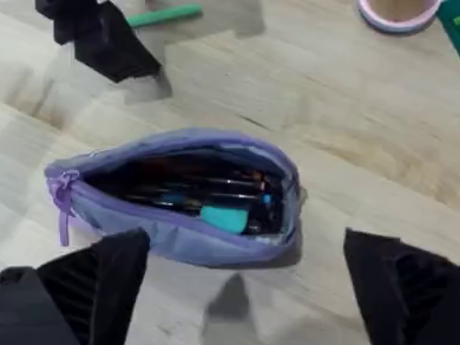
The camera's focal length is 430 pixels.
**Length of the bag?
Options: 8.9 cm | 19.0 cm**
19.0 cm

**Width across the bag, please.
Options: 2.0 cm | 5.7 cm | 3.4 cm | 9.7 cm**
9.7 cm

**Could you estimate how far the bag is from the camera?
Options: 132.9 cm | 15.5 cm | 65.0 cm | 31.8 cm**
31.8 cm

